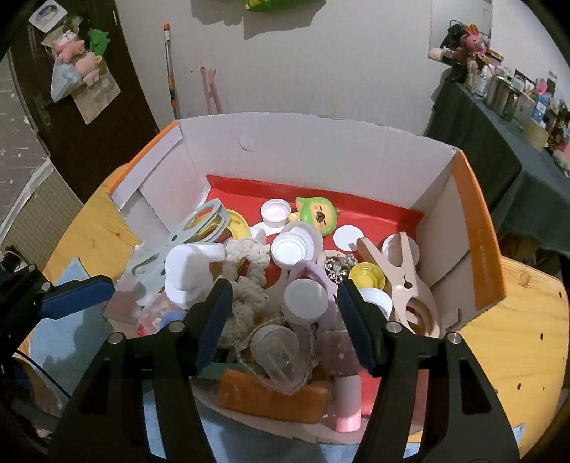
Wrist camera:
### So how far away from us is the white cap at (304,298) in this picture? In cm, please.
roughly 14.2 cm

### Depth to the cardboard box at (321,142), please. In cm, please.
roughly 18.3 cm

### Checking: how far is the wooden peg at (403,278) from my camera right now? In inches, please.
roughly 6.0 in

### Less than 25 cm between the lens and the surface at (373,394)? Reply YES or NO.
YES

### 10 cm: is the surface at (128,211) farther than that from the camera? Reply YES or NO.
YES

